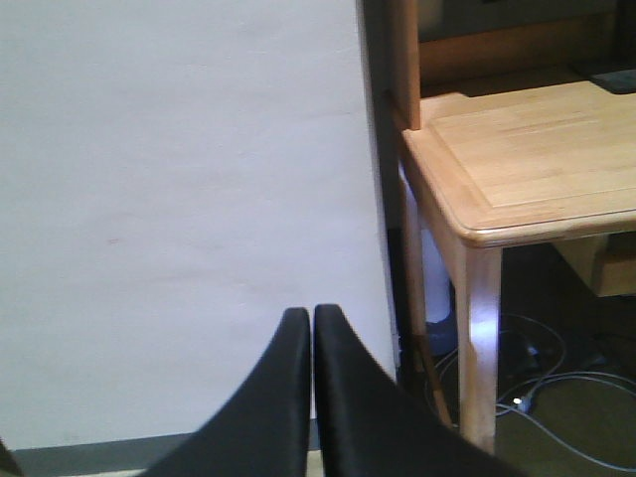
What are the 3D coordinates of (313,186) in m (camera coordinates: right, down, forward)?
(0.012, -0.050, 0.794)

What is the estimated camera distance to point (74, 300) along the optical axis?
0.884 metres

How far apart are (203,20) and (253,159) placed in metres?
0.210

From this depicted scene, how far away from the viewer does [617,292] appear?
0.548 metres

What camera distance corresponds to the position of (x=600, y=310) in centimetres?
139.9

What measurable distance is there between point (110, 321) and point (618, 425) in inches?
43.64

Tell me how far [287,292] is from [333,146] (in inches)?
11.46

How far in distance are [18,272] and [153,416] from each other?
1.339 feet

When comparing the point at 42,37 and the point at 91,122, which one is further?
the point at 91,122

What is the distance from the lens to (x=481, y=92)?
856 millimetres

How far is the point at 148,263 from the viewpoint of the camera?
0.854m

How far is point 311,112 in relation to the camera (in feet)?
2.410

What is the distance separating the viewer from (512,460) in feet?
3.554

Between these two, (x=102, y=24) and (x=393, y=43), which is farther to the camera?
(x=393, y=43)

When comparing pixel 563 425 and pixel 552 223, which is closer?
pixel 552 223

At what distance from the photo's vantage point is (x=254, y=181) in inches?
30.97

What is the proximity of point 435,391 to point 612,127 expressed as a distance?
68.7 cm

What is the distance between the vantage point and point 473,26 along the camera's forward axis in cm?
92.0

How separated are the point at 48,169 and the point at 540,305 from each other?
1.325 metres

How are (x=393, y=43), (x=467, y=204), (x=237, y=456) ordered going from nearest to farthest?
(x=237, y=456)
(x=467, y=204)
(x=393, y=43)

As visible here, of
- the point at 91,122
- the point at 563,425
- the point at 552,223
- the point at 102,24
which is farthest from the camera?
the point at 563,425

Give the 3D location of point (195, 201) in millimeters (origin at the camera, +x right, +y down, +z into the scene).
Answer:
(-180, -26, 801)

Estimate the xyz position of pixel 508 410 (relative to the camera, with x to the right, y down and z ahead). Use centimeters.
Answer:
(48.0, 46.0, 118.2)
